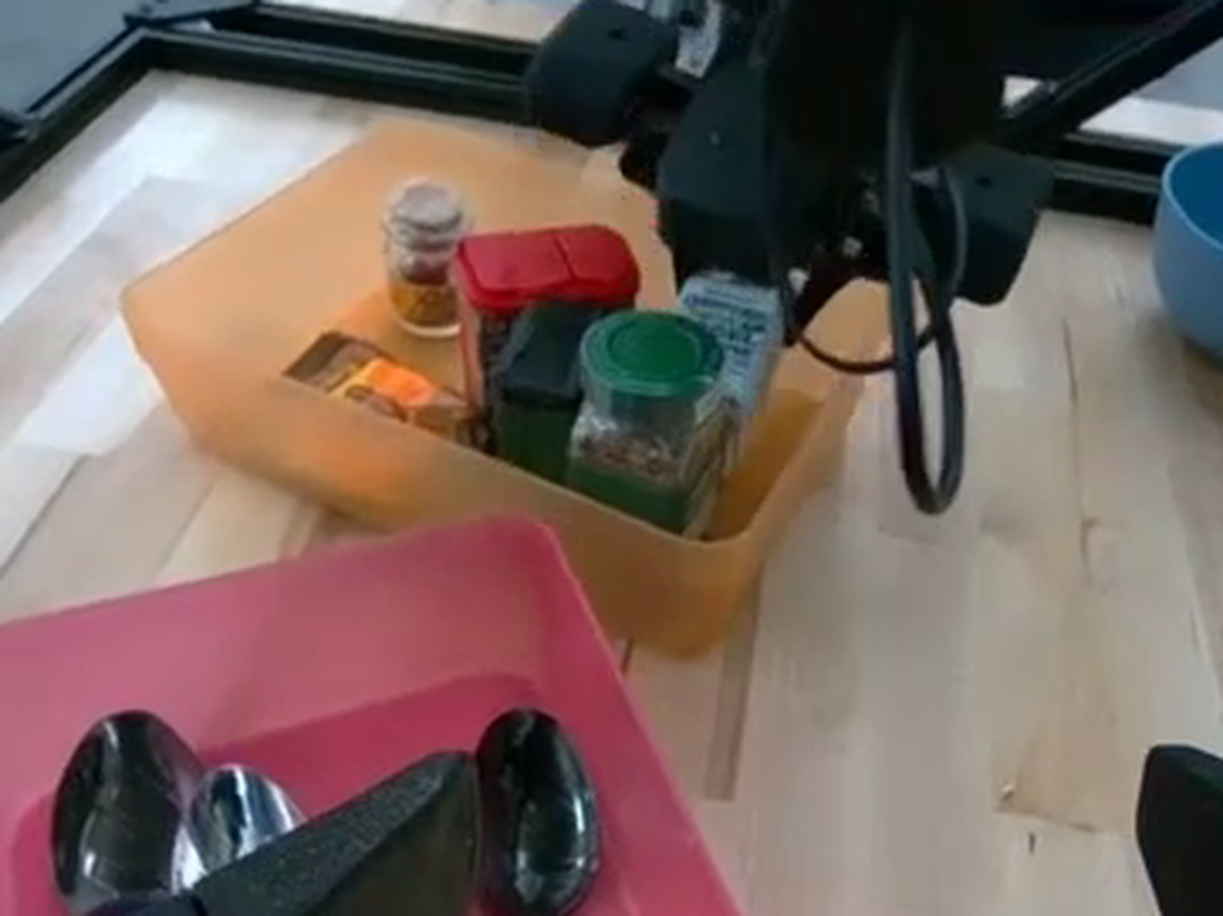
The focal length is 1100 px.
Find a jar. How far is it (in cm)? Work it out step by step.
Position in the image: (653, 427)
Edges: (642, 518), (667, 316)
Size in pixels = √((667 − 642)² + (518 − 316)²) = 204 px
Real size ≈ 6.4 cm
Depth = focal length × real size / size in pixels = 1100 × 6.4 / 204 = 34.5 cm
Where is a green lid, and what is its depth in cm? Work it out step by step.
Position in the image: (653, 356)
Edges: (582, 354), (721, 354)
Size in pixels = 721 − 582 = 139 px
Real size ≈ 4.3 cm
Depth = focal length × real size / size in pixels = 1100 × 4.3 / 139 = 34.0 cm
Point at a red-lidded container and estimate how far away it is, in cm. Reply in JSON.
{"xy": [555, 265], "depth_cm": 41.1}
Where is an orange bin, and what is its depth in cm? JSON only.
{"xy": [278, 282], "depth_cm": 46.8}
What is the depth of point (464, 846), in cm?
10.2
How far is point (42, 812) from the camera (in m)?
0.331
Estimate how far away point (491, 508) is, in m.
0.377
